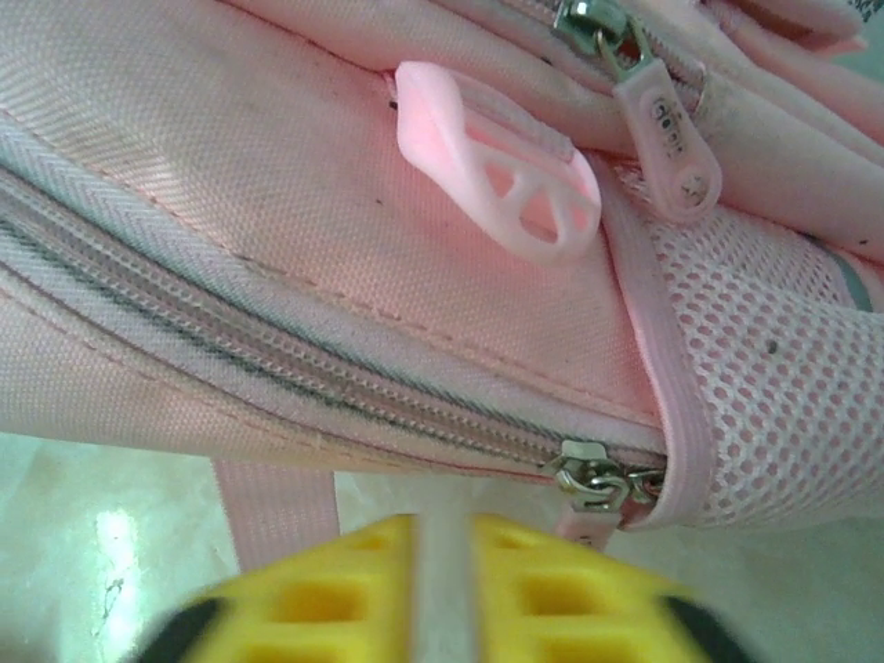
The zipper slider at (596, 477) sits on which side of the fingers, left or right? right
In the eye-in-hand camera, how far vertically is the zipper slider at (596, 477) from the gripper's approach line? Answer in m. 0.007 m up
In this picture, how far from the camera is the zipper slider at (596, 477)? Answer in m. 0.098 m
